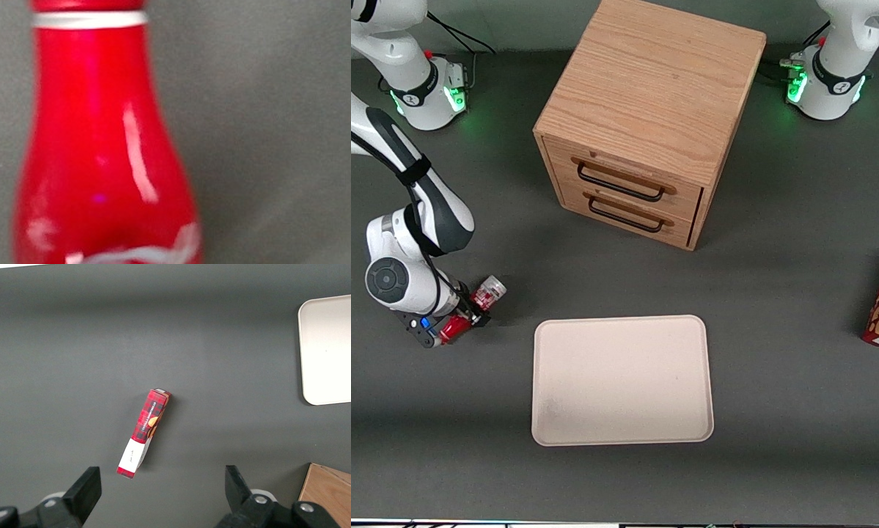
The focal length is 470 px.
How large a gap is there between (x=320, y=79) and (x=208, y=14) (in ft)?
0.14

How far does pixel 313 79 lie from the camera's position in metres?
0.15

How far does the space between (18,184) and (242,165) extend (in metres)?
0.07

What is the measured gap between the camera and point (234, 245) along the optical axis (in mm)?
159

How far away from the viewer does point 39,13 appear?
114mm

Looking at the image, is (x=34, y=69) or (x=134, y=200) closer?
(x=134, y=200)

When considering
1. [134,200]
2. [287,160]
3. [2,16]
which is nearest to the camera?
[134,200]

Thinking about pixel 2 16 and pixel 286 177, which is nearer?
pixel 2 16

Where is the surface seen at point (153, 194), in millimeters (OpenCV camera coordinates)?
(-6, 16, 116)

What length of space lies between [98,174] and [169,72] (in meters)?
0.05

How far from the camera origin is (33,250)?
10.9 cm

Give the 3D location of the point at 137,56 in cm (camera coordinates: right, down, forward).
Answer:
(-1.0, -1.9, 11.8)

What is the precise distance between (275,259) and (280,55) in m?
0.07

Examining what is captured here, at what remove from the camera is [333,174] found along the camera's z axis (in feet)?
0.52

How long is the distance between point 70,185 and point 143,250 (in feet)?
0.08

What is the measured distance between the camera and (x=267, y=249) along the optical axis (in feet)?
0.53

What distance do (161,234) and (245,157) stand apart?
0.05 metres

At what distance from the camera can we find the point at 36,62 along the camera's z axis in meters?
0.14

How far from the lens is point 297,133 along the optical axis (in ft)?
0.50

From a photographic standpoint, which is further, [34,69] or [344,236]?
[344,236]

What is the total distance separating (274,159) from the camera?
15.4cm

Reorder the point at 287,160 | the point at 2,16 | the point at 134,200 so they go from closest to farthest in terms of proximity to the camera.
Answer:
1. the point at 134,200
2. the point at 2,16
3. the point at 287,160

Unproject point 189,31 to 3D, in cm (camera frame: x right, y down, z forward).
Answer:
(0.4, -3.0, 14.0)
